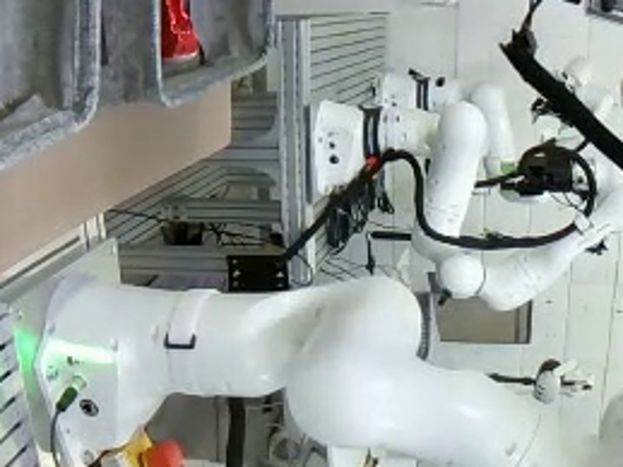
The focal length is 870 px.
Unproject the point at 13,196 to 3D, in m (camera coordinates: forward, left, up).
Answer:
(0.633, 0.224, 0.033)

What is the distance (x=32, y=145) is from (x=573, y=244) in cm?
148.7

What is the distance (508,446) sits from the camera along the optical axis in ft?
2.572

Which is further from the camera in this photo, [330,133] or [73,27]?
[330,133]

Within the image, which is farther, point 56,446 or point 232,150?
point 232,150

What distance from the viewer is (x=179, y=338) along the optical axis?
0.884 m

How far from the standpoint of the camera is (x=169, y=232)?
2.454 m

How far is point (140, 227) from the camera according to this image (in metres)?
2.348

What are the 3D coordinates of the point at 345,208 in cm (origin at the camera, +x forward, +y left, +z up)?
(222.7, -8.4, 6.5)

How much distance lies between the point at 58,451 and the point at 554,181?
130.6 cm

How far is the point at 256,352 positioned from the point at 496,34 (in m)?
2.856

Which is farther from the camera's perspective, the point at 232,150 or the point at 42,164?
the point at 232,150

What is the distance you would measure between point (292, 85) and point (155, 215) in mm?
737

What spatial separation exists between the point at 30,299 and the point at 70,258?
0.337ft

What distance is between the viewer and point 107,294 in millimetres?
944

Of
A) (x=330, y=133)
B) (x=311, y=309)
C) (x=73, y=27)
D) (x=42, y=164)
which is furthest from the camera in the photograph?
(x=330, y=133)

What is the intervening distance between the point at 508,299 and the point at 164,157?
1149 millimetres

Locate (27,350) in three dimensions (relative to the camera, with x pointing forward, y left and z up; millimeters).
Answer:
(889, 302, -114)

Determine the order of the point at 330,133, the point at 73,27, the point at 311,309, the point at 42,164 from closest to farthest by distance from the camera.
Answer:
the point at 73,27
the point at 42,164
the point at 311,309
the point at 330,133

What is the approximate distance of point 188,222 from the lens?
8.121 ft

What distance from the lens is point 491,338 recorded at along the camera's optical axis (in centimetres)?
324.8

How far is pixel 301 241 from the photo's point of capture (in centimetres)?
200.2

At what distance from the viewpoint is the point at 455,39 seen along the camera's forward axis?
3.509 meters
